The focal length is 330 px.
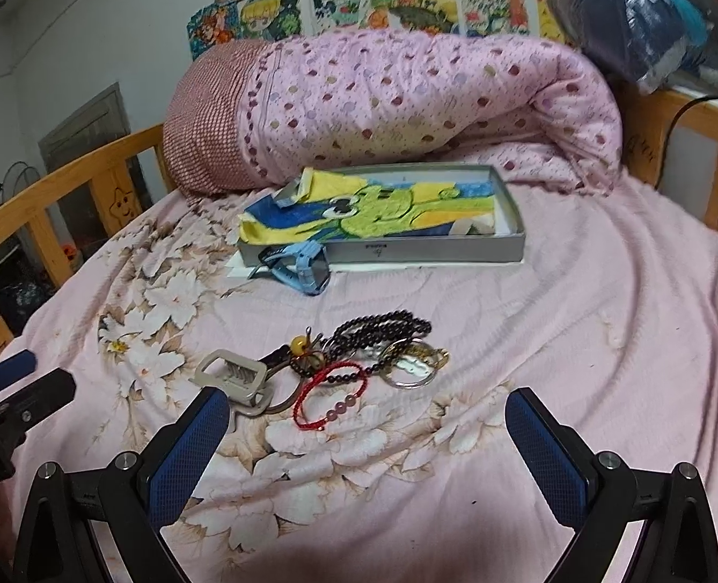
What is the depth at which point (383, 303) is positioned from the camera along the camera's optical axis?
12.27 inches

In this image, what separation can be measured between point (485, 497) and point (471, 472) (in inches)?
0.75

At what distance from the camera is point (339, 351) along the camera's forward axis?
0.26 metres

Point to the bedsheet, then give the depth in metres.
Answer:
[588,352], 0.205 metres

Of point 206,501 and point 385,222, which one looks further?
point 385,222

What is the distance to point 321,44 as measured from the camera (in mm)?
543

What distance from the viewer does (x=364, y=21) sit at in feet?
2.97

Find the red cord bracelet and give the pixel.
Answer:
(328, 395)

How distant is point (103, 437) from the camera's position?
20.5cm

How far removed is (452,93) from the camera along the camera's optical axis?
0.42 meters

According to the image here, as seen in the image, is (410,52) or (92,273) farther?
(410,52)

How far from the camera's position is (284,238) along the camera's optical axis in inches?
17.67

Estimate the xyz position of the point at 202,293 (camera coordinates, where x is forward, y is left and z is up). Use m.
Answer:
(0.365, 0.188, -0.002)

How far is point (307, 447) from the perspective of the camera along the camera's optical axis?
0.663 ft

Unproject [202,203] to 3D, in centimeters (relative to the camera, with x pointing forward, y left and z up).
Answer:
(64.3, 34.0, 19.3)

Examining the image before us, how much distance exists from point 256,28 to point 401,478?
4.670 ft

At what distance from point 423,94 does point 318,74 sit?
218mm

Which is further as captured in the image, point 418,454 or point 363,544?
point 418,454

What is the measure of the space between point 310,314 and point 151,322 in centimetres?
20.6
